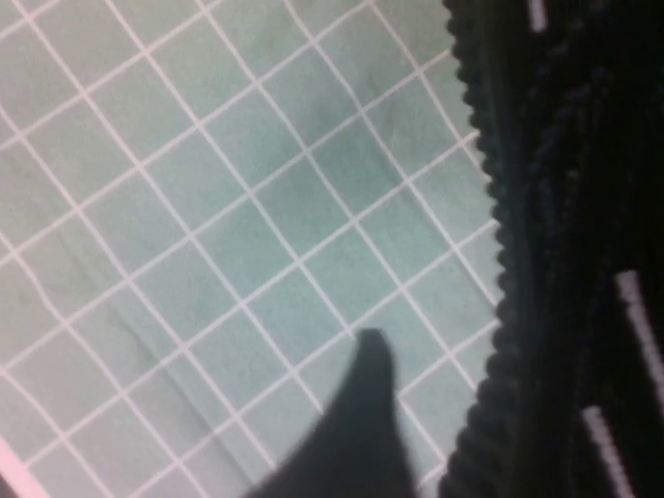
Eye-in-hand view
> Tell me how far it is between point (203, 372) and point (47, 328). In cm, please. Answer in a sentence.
It's about 8.9 cm.
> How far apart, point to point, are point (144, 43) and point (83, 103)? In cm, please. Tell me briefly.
Around 4.8 cm, point to point.
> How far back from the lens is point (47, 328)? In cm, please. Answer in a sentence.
It's roughly 35.1 cm from the lens.
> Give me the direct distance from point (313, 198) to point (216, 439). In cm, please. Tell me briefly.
14.9 cm
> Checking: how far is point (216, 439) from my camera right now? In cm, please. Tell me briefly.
Roughly 36.0 cm.
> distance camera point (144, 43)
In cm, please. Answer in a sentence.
It's about 35.5 cm away.
